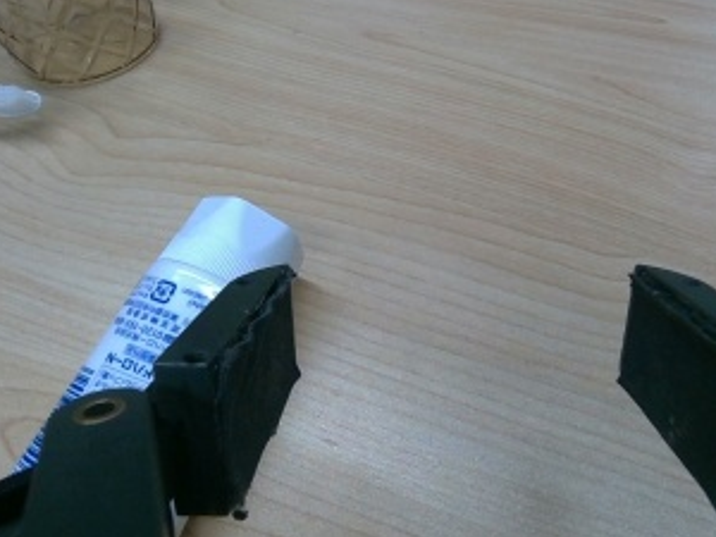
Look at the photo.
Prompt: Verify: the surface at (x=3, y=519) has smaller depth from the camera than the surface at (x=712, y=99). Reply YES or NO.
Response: YES.

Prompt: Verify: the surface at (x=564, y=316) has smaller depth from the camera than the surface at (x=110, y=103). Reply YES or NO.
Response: YES.

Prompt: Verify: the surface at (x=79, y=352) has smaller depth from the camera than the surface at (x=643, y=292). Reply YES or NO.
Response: NO.

